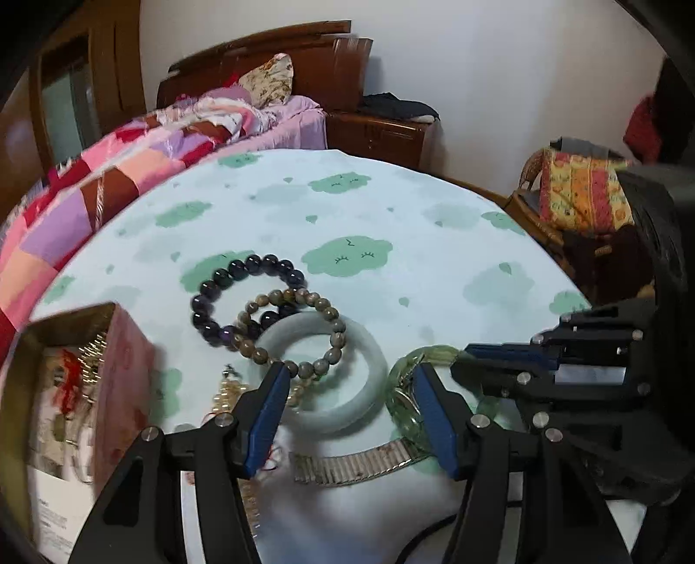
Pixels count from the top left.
<question>Please report how much more distance separates the camera from point [428, 138] than from point [206, 110].</question>
<answer>approximately 28.1 cm</answer>
<question>Find the distance between point [412, 436] and the camera.</question>
<answer>approximately 11.8 cm</answer>
<question>Can you tell how far point [259, 94] is from the camera?</question>
<answer>approximately 106.5 cm</answer>
<question>How far are point [293, 276] and point [206, 110] from each other?</question>
<answer>approximately 126.4 cm</answer>
<question>How far from the camera would you say point [262, 514] is?</question>
<answer>approximately 9.2 cm</answer>
<question>For the log: distance between point [428, 138] and point [259, 94]?</question>
<answer>approximately 94.1 cm</answer>
<question>I want to know how far point [293, 276] is from the camera.</question>
<answer>approximately 18.3 cm</answer>
<question>Point [263, 475] — depth?</question>
<answer>approximately 10.6 cm</answer>
